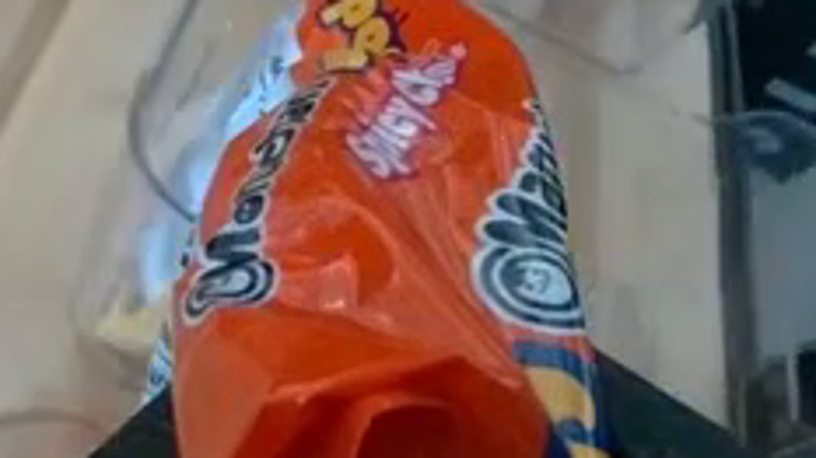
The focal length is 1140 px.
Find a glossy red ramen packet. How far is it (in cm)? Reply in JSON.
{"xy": [393, 428], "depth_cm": 7.7}
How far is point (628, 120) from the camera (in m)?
0.56
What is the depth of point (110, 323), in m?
0.38
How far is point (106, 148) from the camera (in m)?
0.42
